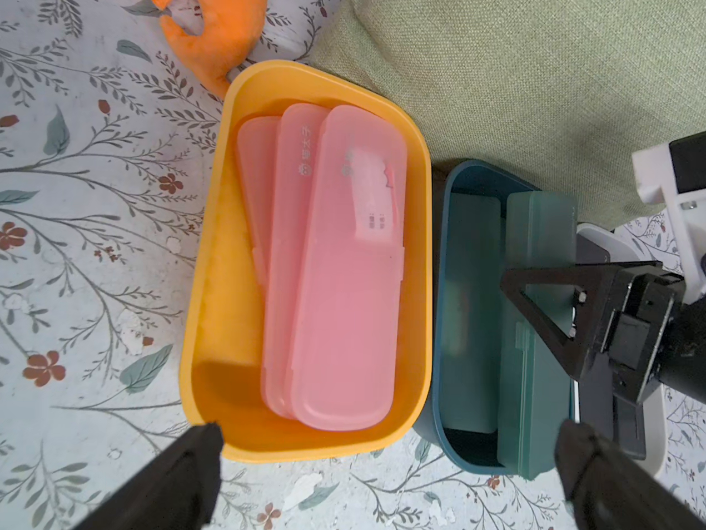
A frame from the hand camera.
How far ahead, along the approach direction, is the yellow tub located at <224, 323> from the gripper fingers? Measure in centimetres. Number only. 14.5
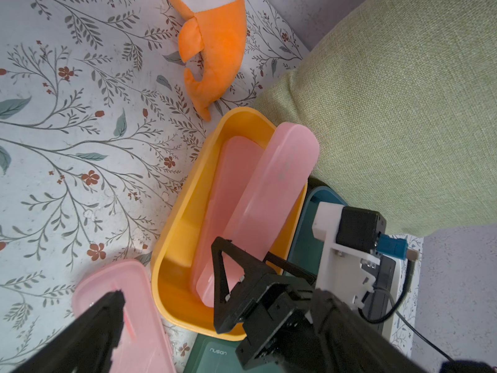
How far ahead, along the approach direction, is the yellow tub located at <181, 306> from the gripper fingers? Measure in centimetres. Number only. 8.4
